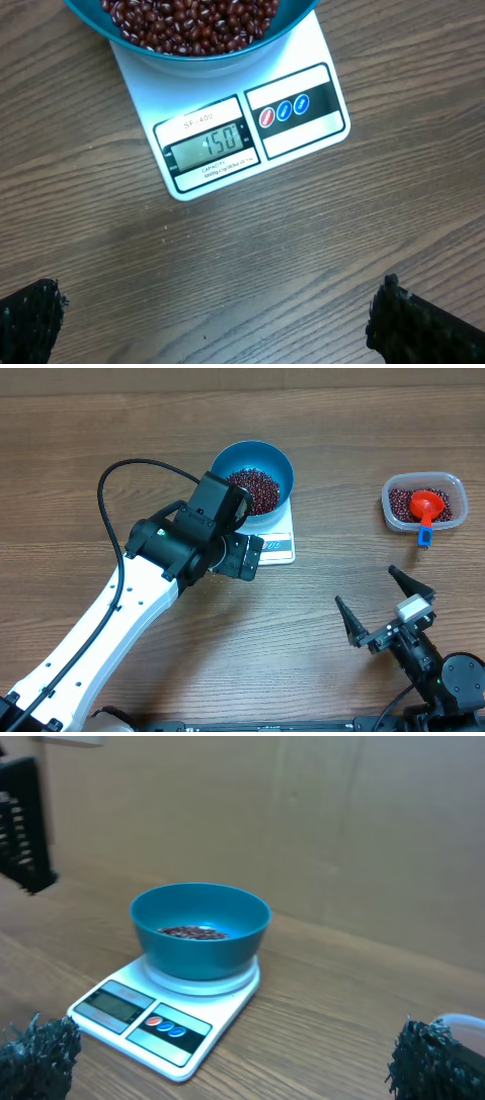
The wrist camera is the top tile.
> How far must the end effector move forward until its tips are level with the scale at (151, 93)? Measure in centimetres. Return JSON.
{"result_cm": 17.4}
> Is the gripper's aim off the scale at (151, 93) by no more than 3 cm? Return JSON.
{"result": false}
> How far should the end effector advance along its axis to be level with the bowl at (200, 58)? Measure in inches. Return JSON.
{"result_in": 4.4}
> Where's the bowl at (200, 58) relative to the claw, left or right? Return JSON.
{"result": "left"}
